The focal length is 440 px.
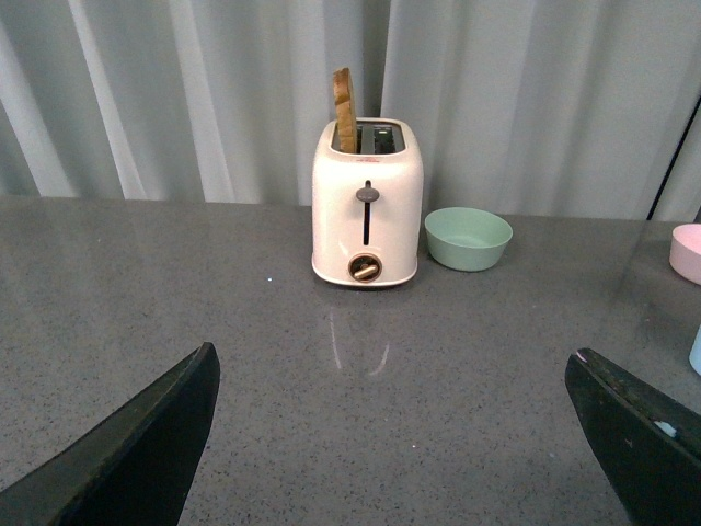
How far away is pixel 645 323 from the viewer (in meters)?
0.503

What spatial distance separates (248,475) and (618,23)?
71.7 cm

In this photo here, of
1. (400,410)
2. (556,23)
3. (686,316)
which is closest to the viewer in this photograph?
(400,410)

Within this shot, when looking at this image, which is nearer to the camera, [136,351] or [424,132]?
[136,351]

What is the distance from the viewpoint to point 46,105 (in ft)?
2.309

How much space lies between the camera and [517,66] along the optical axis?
2.032 feet

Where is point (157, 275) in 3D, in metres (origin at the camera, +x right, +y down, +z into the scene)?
(-0.257, 0.009, 0.581)

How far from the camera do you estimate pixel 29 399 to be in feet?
1.310

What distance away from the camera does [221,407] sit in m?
0.394

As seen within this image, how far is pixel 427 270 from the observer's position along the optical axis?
1.964 ft

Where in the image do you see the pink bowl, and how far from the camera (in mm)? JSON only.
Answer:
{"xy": [688, 250], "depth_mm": 566}

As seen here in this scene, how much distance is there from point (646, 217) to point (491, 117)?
0.344 m

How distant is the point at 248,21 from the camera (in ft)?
2.080

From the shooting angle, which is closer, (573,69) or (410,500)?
(410,500)

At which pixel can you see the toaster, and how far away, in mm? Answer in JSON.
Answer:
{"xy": [368, 208], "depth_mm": 475}

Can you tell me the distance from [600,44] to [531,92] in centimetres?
10.6

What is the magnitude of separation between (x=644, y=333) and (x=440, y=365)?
0.806 feet

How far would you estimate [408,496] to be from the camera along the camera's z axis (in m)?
0.322

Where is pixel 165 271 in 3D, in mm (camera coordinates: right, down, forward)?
(-250, 3, 591)
